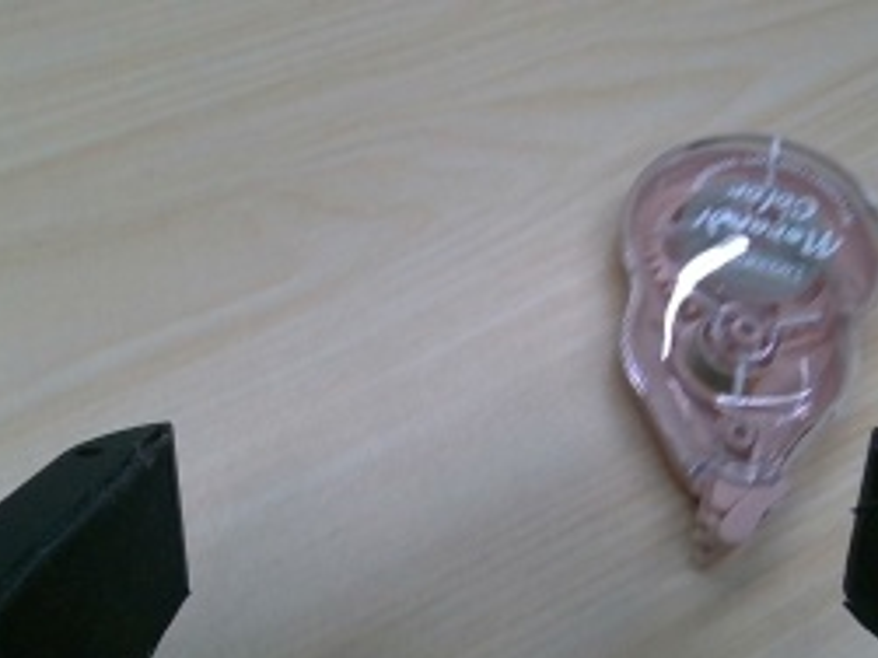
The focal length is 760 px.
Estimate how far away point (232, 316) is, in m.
0.152
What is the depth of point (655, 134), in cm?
18.0
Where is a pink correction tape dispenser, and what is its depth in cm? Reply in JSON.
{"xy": [764, 274], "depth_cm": 15.1}
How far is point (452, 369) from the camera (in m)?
0.146
